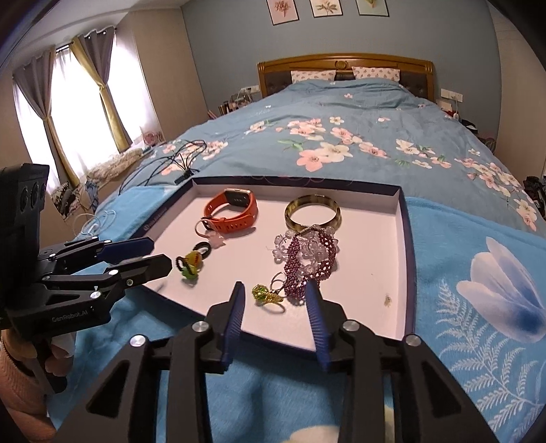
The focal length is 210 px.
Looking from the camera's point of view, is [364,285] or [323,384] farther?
[364,285]

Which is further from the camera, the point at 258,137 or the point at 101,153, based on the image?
the point at 101,153

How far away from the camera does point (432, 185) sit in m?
0.37

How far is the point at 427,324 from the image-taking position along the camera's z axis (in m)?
0.12

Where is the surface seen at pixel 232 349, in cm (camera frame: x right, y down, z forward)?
(-1.6, 5.1, 7.2)

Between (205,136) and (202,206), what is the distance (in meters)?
0.90

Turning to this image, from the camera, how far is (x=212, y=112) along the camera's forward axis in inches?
102.49

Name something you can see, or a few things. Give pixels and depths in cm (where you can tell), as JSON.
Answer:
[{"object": "black ring", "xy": [203, 249]}, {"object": "brown bangle", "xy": [313, 211]}, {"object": "shallow white tray", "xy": [384, 272], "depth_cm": 16.3}, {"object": "orange smartwatch", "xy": [231, 209], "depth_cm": 27.6}, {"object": "light blue blanket", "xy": [480, 289]}, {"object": "gold-green ring", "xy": [267, 296]}]

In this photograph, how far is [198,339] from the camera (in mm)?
66

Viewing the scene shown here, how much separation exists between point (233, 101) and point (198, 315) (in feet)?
8.79

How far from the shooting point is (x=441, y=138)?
0.62m

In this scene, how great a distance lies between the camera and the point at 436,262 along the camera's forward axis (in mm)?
153

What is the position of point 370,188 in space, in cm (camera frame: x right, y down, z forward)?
(10.9, -3.8, 22.1)

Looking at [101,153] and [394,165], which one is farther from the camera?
[101,153]

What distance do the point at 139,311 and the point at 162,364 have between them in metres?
0.16

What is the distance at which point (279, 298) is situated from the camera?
0.16 m

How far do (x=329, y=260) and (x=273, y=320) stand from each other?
6.9cm

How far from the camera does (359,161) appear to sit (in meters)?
0.46
